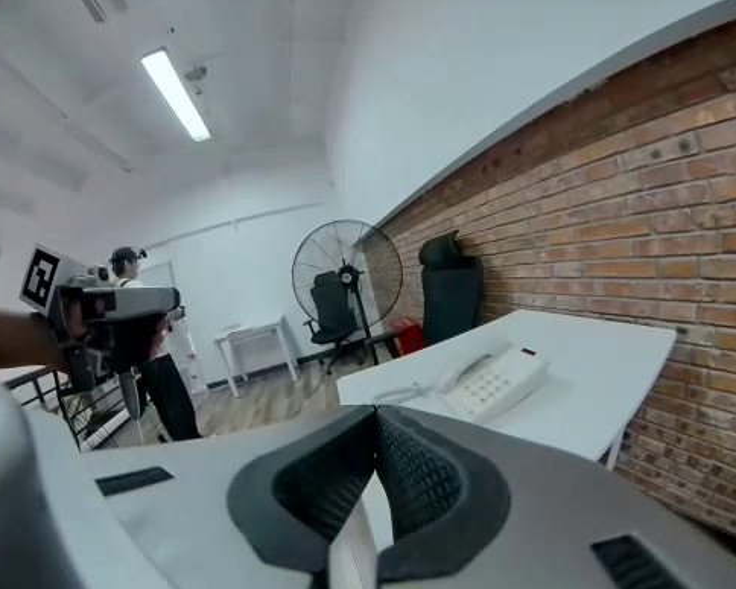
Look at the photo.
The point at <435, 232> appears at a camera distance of 1.40 meters.
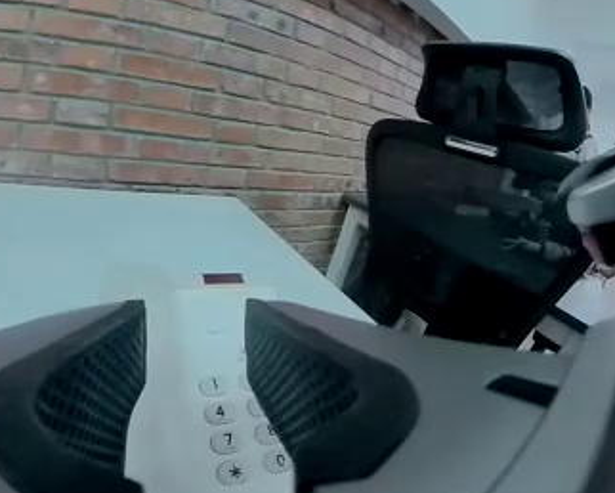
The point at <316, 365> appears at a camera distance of 0.09 meters.
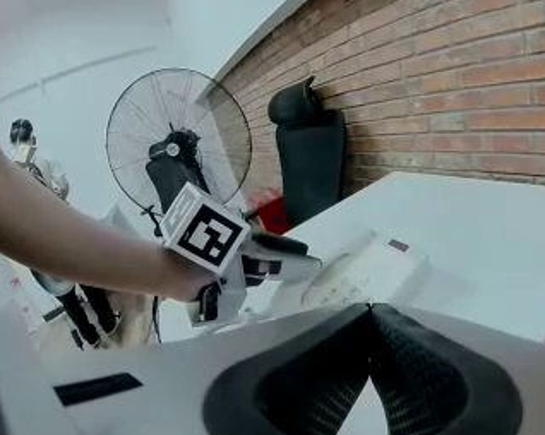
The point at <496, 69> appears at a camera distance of 0.38 meters.
